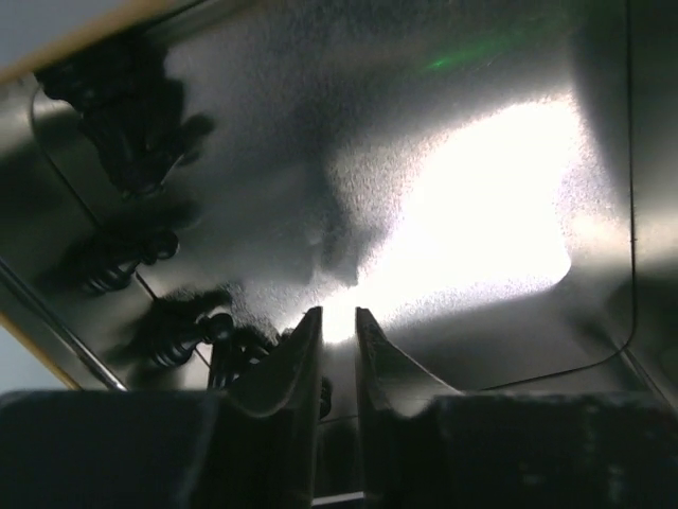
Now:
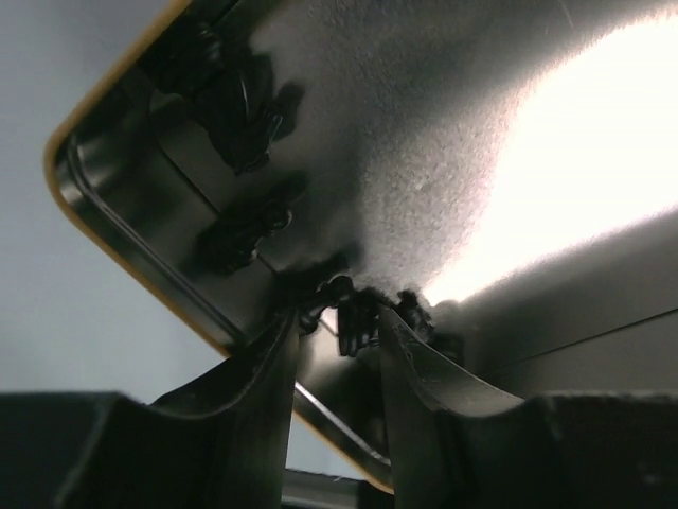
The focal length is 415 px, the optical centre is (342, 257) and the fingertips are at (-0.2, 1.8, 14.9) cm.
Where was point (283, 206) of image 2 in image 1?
[171, 236]
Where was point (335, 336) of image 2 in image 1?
[208, 368]
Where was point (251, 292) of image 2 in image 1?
[119, 316]
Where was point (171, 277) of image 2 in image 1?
[19, 294]
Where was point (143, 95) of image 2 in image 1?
[27, 94]
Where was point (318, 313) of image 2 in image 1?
[191, 346]
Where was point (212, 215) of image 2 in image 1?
[91, 226]
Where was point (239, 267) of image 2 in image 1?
[112, 290]
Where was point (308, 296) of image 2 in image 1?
[184, 328]
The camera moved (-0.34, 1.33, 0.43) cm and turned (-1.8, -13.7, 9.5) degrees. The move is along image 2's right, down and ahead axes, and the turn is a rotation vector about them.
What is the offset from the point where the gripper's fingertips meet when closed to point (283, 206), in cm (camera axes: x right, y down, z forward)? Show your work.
Match in image 1: (171, 236)
Lens distortion: small
With the camera's turn undone = (171, 236) rotated by (1.8, 13.7, -9.5) degrees = (276, 244)
Parallax in y = 244 − 206 = 38 px
Pixels from centre = 244 − 257 = -13 px
Depth = (focal length × move down − pixels from centre × move ahead) / parallax = (415 × 1.33 − (-13) × 0.43) / 38 = (551.95 − (-5.59)) / 38 = 557.54 / 38 = 14.7 cm
Right of the camera = (x − centre x) × depth / focal length = (283 − 342) × 14.7 / 415 = -2.1 cm
Down from the camera = (y − centre y) × depth / focal length = (206 − 257) × 14.7 / 415 = -1.8 cm
Offset = (right, down, depth) − fingertips = (-2.1, -1.8, 14.7) − (-0.2, 1.8, 14.9) = (-1.9, -3.6, -0.2) cm
Between the fingers? no
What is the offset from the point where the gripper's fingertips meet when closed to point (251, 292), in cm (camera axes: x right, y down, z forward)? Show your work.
Match in image 1: (119, 316)
Lens distortion: small
With the camera's turn undone = (119, 316) rotated by (1.8, 13.7, -9.5) degrees = (245, 323)
Parallax in y = 323 − 292 = 31 px
Pixels from centre = 323 − 257 = 66 px
Depth = (focal length × move down − pixels from centre × move ahead) / parallax = (415 × 1.33 − 66 × 0.43) / 31 = (551.95 − 28.38) / 31 = 523.57 / 31 = 16.9 cm
Right of the camera = (x − centre x) × depth / focal length = (251 − 342) × 16.9 / 415 = -3.7 cm
Down from the camera = (y − centre y) × depth / focal length = (292 − 257) × 16.9 / 415 = 1.4 cm
Offset = (right, down, depth) − fingertips = (-3.7, 1.4, 16.9) − (-0.2, 1.8, 14.9) = (-3.5, -0.4, 2.0) cm
Between the fingers? no
